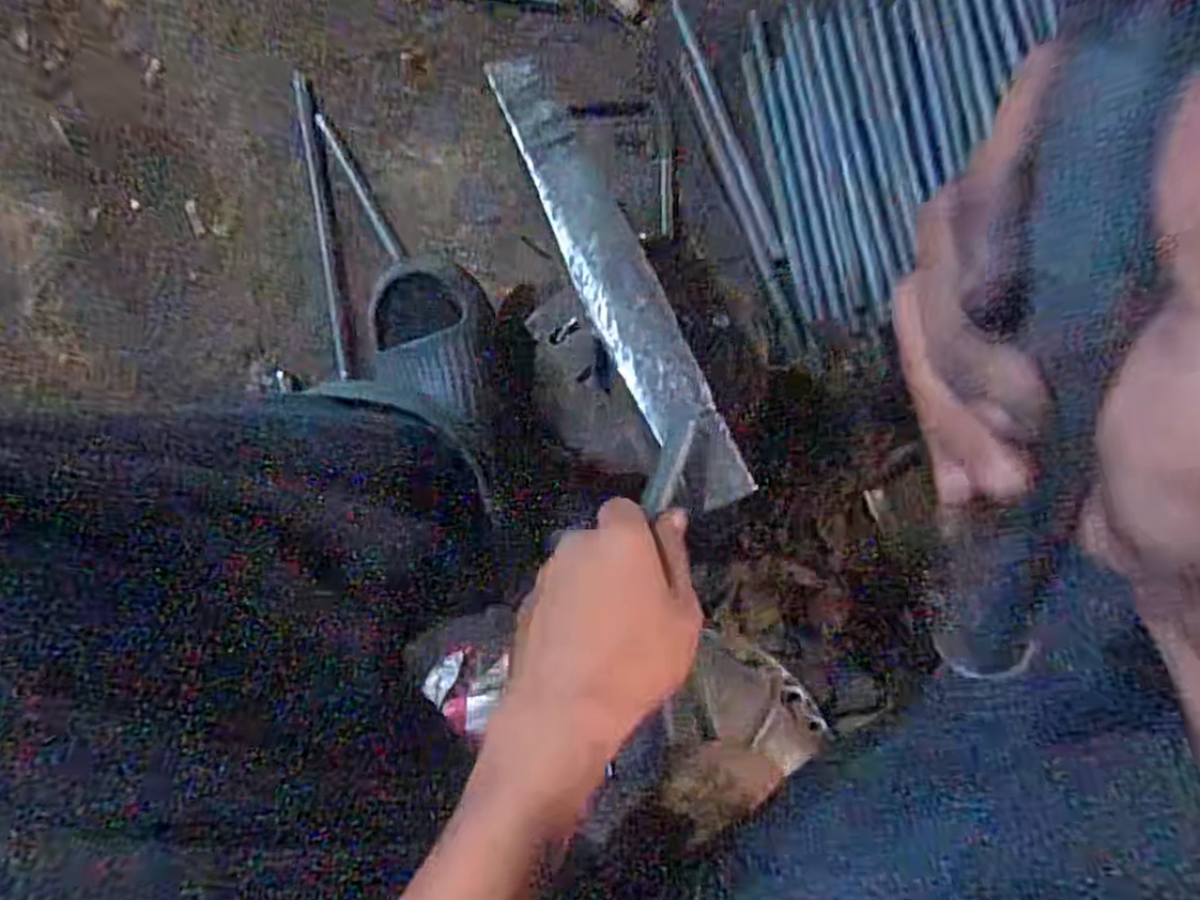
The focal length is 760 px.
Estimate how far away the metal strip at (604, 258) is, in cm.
44.5
